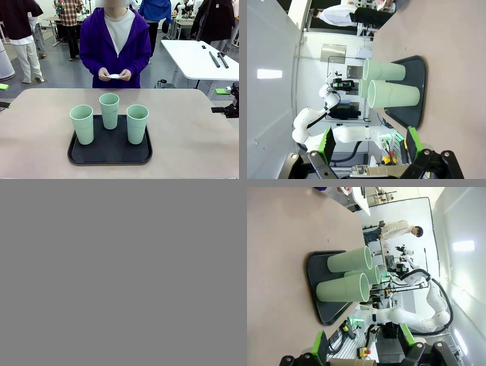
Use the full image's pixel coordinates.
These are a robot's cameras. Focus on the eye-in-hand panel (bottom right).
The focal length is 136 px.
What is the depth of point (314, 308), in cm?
40.0
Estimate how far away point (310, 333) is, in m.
0.36
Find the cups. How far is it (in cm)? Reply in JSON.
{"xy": [344, 288], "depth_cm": 37.4}
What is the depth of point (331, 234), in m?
0.56
